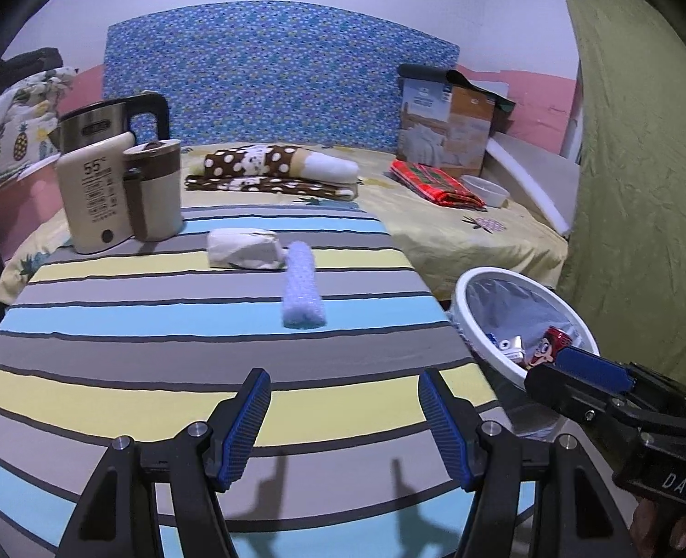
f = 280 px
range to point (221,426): 0.072 metres
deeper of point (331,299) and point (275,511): point (331,299)
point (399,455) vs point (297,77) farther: point (297,77)
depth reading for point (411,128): 1.296 metres
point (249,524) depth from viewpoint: 0.109 metres
